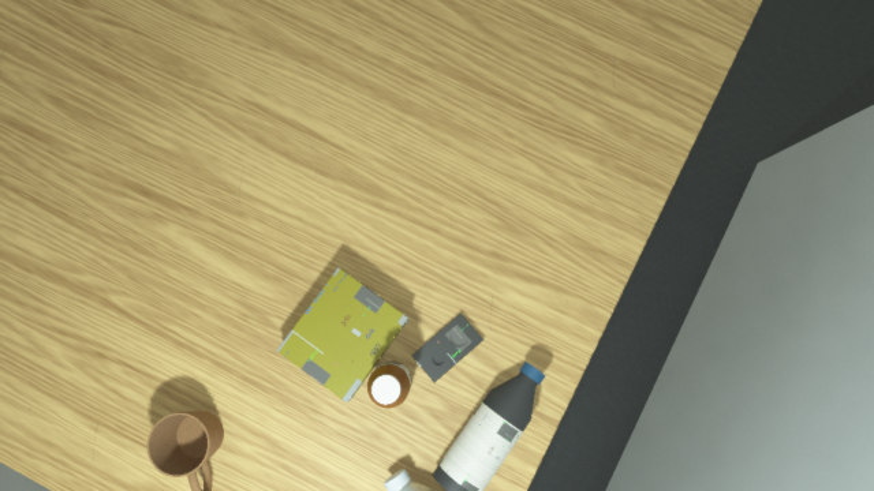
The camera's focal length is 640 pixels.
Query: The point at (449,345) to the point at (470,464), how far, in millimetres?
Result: 145
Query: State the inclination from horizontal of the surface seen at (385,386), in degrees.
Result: 1
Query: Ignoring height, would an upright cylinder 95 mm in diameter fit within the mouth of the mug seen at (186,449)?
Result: No.
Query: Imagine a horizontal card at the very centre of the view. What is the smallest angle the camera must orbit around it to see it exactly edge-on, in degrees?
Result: 83
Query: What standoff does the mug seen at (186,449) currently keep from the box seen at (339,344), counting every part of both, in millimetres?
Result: 111
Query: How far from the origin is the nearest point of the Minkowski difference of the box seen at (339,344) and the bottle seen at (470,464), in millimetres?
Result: 132
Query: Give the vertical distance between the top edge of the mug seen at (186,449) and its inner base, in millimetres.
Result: 65
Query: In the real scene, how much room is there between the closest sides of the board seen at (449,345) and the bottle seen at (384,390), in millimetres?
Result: 13
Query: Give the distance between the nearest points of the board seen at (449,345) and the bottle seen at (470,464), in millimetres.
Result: 52
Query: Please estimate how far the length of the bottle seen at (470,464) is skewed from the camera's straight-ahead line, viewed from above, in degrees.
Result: 33
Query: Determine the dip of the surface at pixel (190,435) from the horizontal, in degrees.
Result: 0
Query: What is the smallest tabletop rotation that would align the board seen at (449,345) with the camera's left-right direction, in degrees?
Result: 41
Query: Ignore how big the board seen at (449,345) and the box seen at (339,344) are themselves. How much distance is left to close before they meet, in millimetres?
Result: 29
